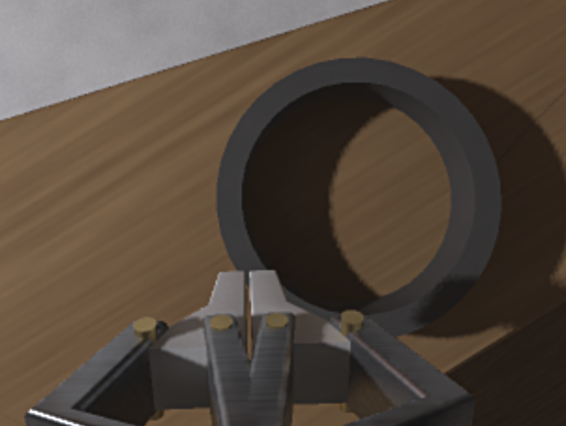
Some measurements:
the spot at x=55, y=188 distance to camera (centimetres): 20.1
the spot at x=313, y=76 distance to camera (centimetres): 17.8
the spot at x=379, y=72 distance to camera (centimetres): 17.8
